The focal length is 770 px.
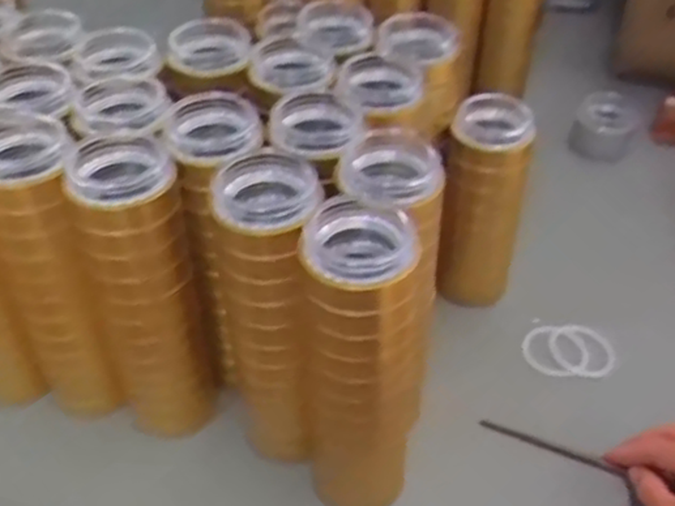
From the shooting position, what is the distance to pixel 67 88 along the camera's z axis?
0.55 metres

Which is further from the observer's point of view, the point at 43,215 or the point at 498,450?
the point at 498,450

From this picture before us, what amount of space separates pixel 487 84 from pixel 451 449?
52.1 centimetres

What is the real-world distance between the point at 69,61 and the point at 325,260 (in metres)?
0.28

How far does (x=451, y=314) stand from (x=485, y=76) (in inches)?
14.84

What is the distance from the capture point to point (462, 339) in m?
0.75

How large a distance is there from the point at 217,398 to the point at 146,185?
0.23 metres

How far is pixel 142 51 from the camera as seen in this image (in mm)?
590

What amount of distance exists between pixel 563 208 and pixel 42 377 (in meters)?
0.85

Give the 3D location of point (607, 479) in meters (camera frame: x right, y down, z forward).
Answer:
(0.210, 0.176, 0.590)

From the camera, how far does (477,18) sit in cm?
91.0

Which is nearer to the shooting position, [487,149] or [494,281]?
[487,149]

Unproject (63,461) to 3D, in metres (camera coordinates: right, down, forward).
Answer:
(-0.204, 0.155, 0.580)

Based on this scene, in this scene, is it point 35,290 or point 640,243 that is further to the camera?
point 640,243

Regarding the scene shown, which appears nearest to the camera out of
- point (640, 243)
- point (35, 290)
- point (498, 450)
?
point (35, 290)

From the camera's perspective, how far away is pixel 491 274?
28.48 inches

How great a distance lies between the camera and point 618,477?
1.921 ft

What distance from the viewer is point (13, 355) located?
59.8cm

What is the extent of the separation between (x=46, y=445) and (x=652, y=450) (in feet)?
1.50

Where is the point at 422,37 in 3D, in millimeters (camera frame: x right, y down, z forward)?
(67, -171, 606)

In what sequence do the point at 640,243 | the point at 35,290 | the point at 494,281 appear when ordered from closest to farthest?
the point at 35,290 → the point at 494,281 → the point at 640,243

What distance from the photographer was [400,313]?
452 millimetres

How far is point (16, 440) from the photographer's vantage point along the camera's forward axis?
603 millimetres
